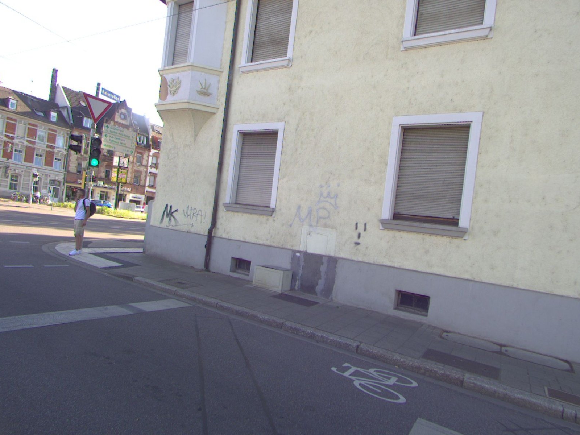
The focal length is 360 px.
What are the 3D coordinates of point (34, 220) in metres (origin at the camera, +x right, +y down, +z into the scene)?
(-13.11, 0.14, 18.56)

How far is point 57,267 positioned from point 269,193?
4.88 m

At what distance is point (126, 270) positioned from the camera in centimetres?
818

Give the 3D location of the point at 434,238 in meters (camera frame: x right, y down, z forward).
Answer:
(2.57, 0.36, 6.30)

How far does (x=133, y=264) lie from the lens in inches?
357

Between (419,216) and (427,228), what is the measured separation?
0.45 meters

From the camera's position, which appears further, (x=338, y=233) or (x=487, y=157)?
(x=338, y=233)

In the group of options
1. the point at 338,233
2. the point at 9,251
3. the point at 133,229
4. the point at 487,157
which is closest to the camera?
the point at 487,157

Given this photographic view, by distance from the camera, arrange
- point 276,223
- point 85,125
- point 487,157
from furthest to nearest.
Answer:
point 85,125, point 276,223, point 487,157

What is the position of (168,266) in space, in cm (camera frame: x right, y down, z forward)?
(-308, 121, 908)

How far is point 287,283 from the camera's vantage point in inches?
295

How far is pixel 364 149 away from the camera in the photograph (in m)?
7.11

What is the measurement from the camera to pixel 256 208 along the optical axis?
8.26 metres

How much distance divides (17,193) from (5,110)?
420 inches

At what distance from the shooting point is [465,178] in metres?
6.12

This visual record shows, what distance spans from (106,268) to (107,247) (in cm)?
354

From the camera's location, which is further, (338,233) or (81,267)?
(81,267)

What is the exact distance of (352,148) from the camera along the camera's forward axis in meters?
7.24

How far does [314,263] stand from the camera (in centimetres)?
743

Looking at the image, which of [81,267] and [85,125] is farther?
[85,125]

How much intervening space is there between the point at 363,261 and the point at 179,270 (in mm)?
4507

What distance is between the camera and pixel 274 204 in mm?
8157

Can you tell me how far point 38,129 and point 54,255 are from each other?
53604 millimetres
